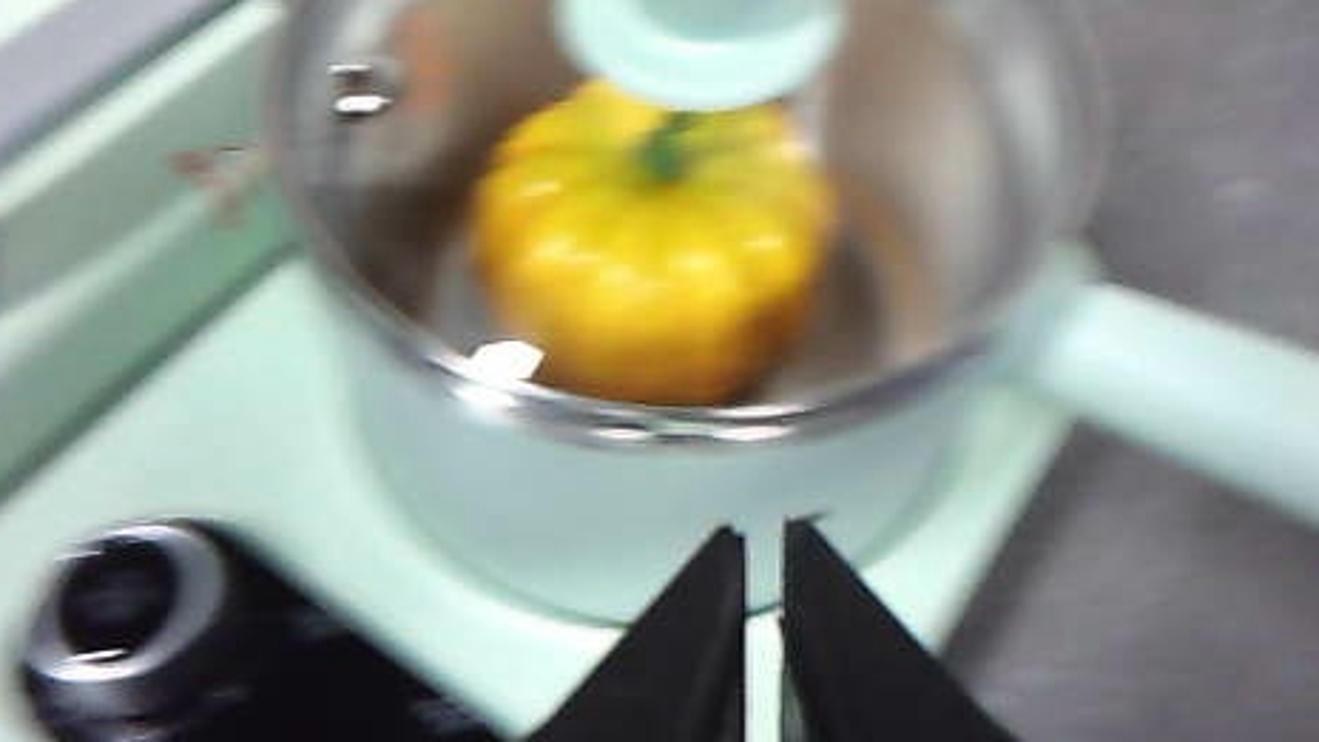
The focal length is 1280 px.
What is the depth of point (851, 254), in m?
0.298
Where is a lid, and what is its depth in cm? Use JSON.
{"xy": [618, 72], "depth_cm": 22.4}
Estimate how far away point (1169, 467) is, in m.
0.371
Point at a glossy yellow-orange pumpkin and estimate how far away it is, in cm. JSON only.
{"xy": [652, 237], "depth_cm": 27.2}
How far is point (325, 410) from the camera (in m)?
0.296
